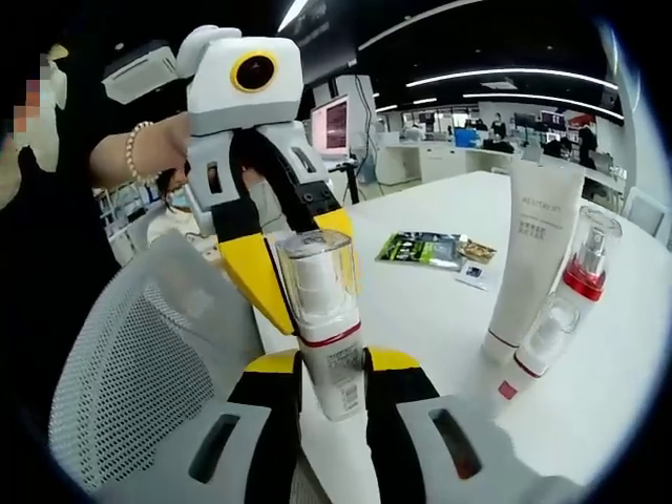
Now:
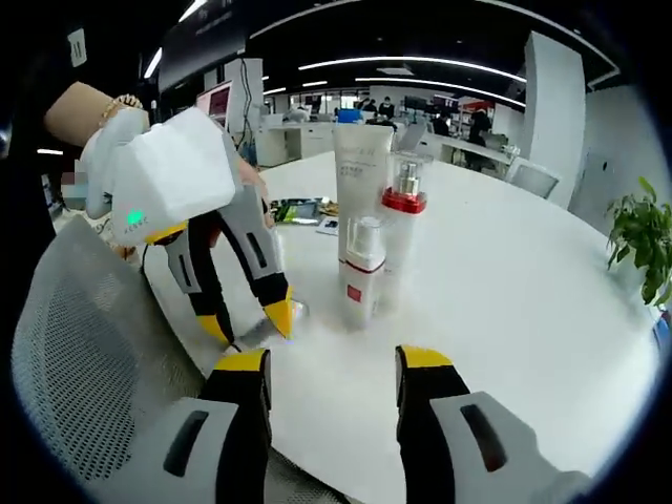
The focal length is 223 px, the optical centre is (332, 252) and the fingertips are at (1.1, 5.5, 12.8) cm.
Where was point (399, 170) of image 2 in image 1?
[586, 239]
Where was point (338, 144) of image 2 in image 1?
[519, 192]
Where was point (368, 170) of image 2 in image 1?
[551, 232]
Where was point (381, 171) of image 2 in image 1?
[567, 236]
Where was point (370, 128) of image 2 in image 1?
[557, 174]
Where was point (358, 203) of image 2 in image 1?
[535, 273]
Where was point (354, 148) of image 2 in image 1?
[537, 201]
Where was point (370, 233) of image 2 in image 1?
[555, 333]
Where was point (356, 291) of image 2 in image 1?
[511, 389]
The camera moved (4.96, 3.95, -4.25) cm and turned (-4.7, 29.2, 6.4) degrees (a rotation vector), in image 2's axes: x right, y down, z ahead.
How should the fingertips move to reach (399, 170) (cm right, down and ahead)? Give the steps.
Match in image 1: (586, 239)
Lens distortion: noticeable, but triangulation still works here
With the camera's turn undone = (586, 239) rotated by (4.7, -29.2, -6.4) degrees = (410, 212)
Parallax in y = 212 - 170 = 42 px
Pixels from centre = 212 - 252 = -40 px
Depth = (focal length * move down - pixels from centre * move ahead) / parallax = (223 * 3.95 - (-40) * (-4.25)) / 42 = (880.85 - 170) / 42 = 710.85 / 42 = 16.9 cm
Right of the camera: about 5.5 cm
Down from the camera: about -6.8 cm
From the fingertips = (right, down, depth) - fingertips = (5.5, -6.8, 16.9) - (1.1, 5.5, 12.8) = (4.4, -12.3, 4.1) cm
Is that point where the fingertips would close? no
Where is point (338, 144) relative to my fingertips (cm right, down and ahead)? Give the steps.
Match in image 1: (519, 192)
Lens distortion: too large to triangulate
Estimated depth: about 19.8 cm
Right of the camera: about 0.6 cm
Down from the camera: about -10.5 cm
From the fingertips = (right, down, depth) - fingertips = (0.6, -10.5, 19.8) - (1.1, 5.5, 12.8) = (-0.5, -16.0, 7.0) cm
Is that point where the fingertips would close? no
